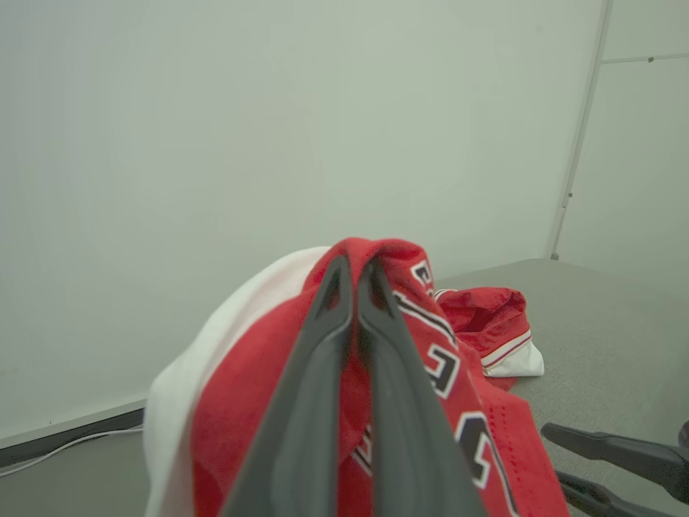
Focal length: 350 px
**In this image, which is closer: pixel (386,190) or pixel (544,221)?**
pixel (386,190)

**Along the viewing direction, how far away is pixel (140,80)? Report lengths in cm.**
58.0 centimetres

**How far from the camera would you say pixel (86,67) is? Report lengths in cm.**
53.1 centimetres

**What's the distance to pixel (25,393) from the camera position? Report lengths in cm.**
63.1 centimetres

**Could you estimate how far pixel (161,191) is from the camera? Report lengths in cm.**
66.0 centimetres

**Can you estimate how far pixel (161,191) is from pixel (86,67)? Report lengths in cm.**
22.7 centimetres

